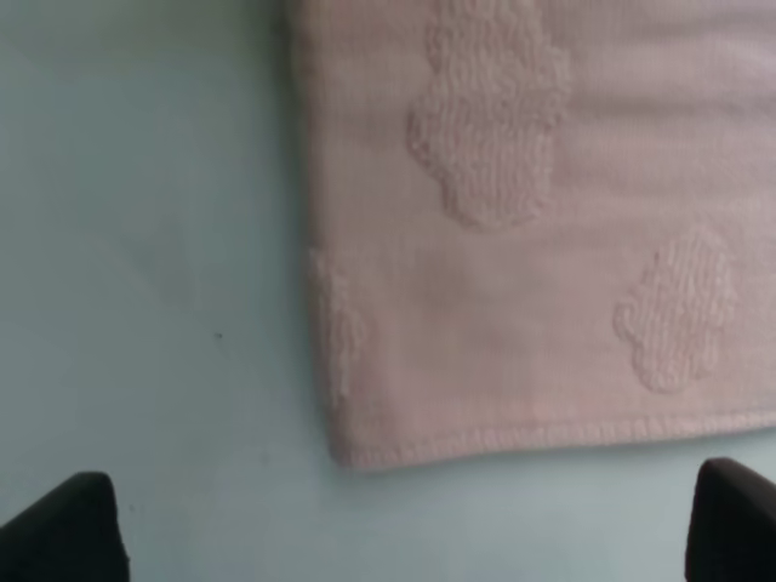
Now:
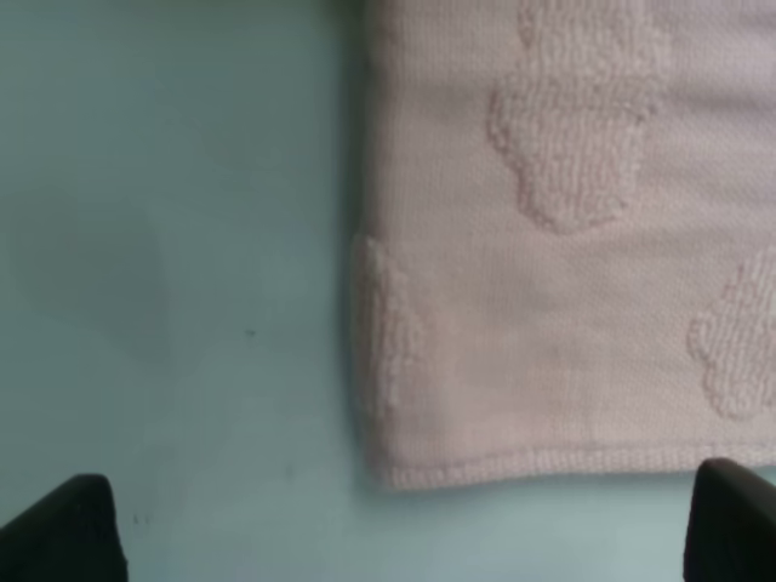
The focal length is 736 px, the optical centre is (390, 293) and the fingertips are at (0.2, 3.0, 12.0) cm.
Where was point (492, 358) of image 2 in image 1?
[433, 348]
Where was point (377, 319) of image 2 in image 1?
[323, 319]
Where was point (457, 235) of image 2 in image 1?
[390, 241]
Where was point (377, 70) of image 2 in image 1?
[304, 103]
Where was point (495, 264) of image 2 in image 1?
[428, 265]
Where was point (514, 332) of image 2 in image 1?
[452, 325]
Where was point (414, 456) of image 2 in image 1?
[368, 440]
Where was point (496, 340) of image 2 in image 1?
[435, 332]
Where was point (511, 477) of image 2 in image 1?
[461, 455]
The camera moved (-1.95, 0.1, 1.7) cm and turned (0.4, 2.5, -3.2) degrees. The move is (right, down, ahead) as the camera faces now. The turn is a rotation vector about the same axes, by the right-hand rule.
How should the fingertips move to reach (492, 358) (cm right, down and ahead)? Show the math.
In image 1: (433, 348)
Lens distortion: small
Without the rotation = (433, 348) rotated by (-0.4, -2.5, 3.2) degrees = (398, 354)
Shift in x = 398 - 492 = -94 px
Pixels from centre = 398 - 390 = 8 px
Depth = (focal length * move right - pixels from centre * move ahead) / shift = (736 * (-1.95) - 8 * 1.7) / (-94) = (-1435.2 - 13.6) / (-94) = -1448.8 / (-94) = 15.4 cm
Right of the camera = (x - centre x) * depth / focal length = (492 - 390) * 15.4 / 736 = 2.1 cm
Down from the camera = (y - centre y) * depth / focal length = (358 - 293) * 15.4 / 736 = 1.4 cm
Offset = (right, down, depth) - fingertips = (2.1, 1.4, 15.4) - (0.2, 3.0, 12.0) = (1.9, -1.6, 3.4) cm
Between the fingers? no
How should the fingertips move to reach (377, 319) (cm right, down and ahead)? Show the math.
In image 1: (323, 319)
Lens distortion: small
Without the rotation = (323, 319) rotated by (-0.4, -2.5, 3.2) degrees = (289, 320)
Shift in x = 289 - 377 = -88 px
Pixels from centre = 289 - 390 = -101 px
Depth = (focal length * move right - pixels from centre * move ahead) / shift = (736 * (-1.95) - (-101) * 1.7) / (-88) = (-1435.2 - (-171.7)) / (-88) = -1263.5 / (-88) = 14.4 cm
Right of the camera = (x - centre x) * depth / focal length = (377 - 390) * 14.4 / 736 = -0.3 cm
Down from the camera = (y - centre y) * depth / focal length = (319 - 293) * 14.4 / 736 = 0.5 cm
Offset = (right, down, depth) - fingertips = (-0.3, 0.5, 14.4) - (0.2, 3.0, 12.0) = (-0.5, -2.5, 2.4) cm
Between the fingers? no
